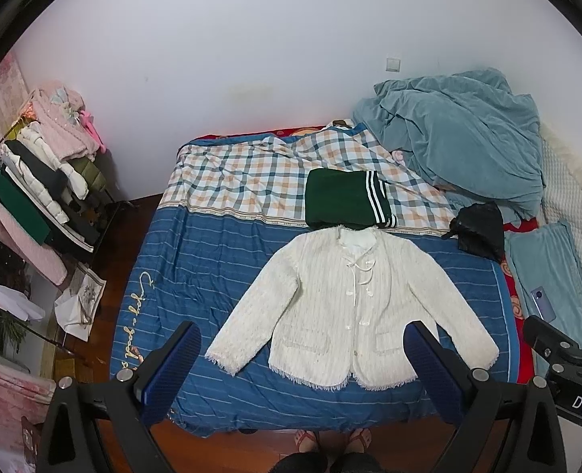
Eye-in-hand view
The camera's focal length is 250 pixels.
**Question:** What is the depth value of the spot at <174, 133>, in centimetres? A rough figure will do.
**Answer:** 133

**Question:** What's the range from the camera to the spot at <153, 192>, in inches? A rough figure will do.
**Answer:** 68

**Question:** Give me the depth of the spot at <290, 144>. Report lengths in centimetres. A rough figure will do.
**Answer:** 122

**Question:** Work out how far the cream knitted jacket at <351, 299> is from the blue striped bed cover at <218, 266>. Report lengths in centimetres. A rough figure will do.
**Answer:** 47

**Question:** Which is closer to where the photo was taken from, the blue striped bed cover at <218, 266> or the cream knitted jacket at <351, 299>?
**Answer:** cream knitted jacket

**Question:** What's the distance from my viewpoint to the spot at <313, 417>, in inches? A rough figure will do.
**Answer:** 21

